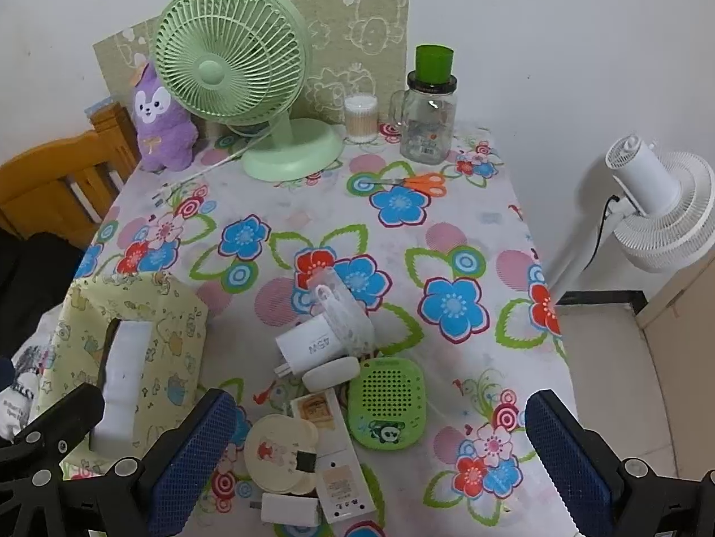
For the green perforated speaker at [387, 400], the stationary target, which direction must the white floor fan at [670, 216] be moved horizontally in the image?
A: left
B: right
A
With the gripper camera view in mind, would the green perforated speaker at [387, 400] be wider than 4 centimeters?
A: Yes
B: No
A
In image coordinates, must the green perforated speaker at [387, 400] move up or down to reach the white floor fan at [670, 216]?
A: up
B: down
A
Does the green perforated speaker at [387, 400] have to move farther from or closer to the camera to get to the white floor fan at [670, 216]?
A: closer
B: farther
B
